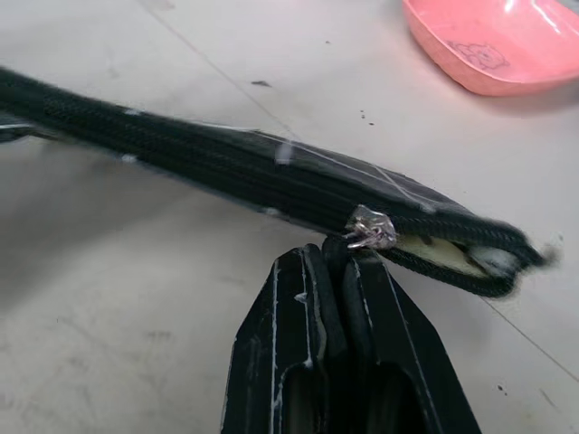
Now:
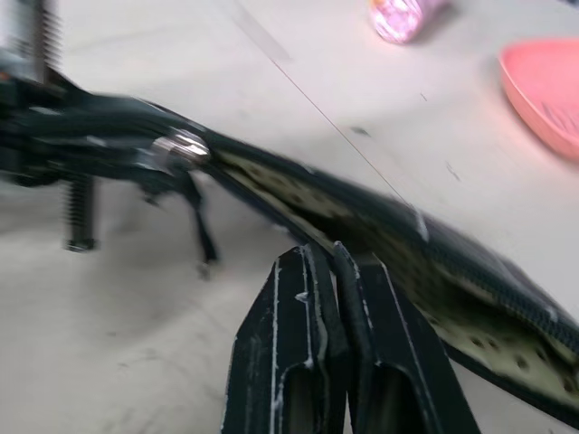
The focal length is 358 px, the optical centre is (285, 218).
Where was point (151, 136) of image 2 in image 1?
moved
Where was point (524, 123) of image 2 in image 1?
[433, 64]
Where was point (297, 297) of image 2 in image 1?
on the gripper
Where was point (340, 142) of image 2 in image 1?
[238, 97]
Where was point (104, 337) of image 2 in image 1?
out of view
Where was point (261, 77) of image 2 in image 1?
[134, 29]
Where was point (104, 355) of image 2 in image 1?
out of view
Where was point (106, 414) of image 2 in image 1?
out of view
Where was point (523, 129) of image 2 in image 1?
[433, 70]
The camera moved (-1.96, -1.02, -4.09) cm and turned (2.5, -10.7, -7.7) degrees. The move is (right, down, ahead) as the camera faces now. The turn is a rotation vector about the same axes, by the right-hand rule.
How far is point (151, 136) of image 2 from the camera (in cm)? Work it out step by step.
In image 1: it moved, so can't triangulate
Estimated depth ≈ 11.7 cm
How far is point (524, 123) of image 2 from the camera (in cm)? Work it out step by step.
In image 1: (433, 64)
Lens distortion: small
Corrected for the turn = (433, 64) rotated by (-2.5, 10.7, 7.7) degrees = (536, 94)
Parallax in y = 94 − 123 = -29 px
Pixels from centre = 94 − 218 = -124 px
Depth = (focal length × move down − pixels from centre × move ahead) ÷ parallax = (358 × (-1.02) − (-124) × (-4.09)) ÷ (-29) = (-365.16 − 507.16) ÷ (-29) = -872.32 ÷ (-29) = 30.1 cm
